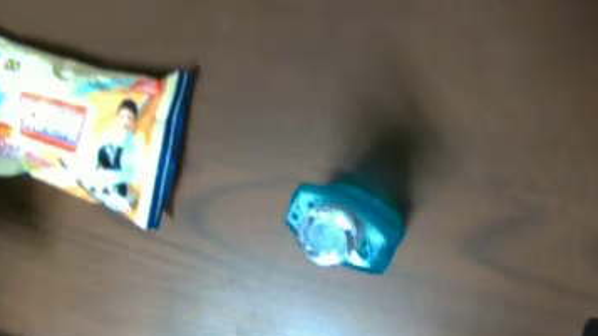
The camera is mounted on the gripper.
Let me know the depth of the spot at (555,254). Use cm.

Maybe 41.9 cm.

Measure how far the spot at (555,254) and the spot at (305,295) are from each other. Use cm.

Roughly 19.8 cm in a straight line.

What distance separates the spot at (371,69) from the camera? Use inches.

That's 17.8 in.

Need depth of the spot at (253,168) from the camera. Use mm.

Approximately 468 mm.

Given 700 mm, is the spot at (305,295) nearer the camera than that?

Yes.

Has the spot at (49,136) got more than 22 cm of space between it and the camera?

Yes.

